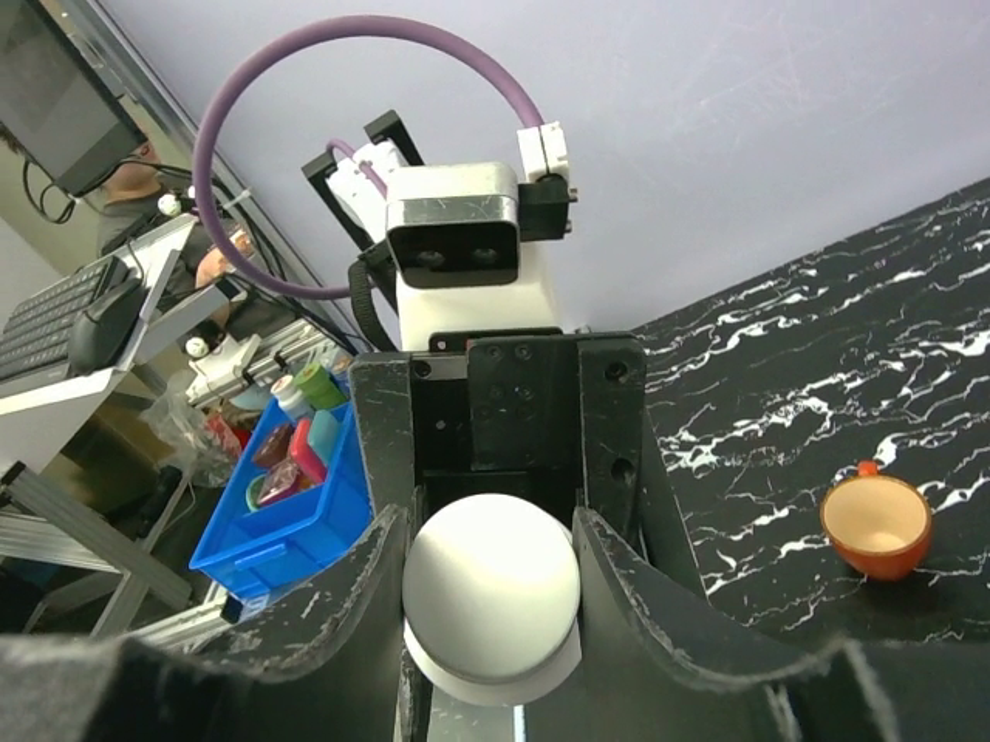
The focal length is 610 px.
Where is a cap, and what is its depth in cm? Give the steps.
Position in the image: (492, 595)
Endpoints: (491, 493), (491, 707)
Size in the image = 707 - 493 = 214 px
True size: about 4.2 cm
Distance from the camera = focal length * true size / size in the image = 610 * 4.2 / 214 = 12.0 cm
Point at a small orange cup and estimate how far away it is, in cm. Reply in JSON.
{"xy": [876, 527], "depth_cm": 39.6}
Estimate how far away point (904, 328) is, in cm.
55.0
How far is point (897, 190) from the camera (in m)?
0.732
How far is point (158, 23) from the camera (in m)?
0.592
